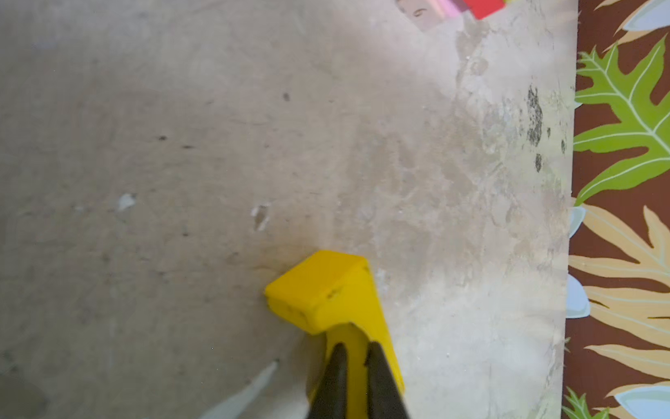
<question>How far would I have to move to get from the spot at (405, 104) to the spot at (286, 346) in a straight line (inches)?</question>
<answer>About 4.9 inches</answer>
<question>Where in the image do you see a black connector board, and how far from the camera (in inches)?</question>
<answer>Black connector board not visible</answer>
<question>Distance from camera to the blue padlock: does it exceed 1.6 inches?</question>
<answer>Not in the image</answer>
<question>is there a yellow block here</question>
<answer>Yep</answer>
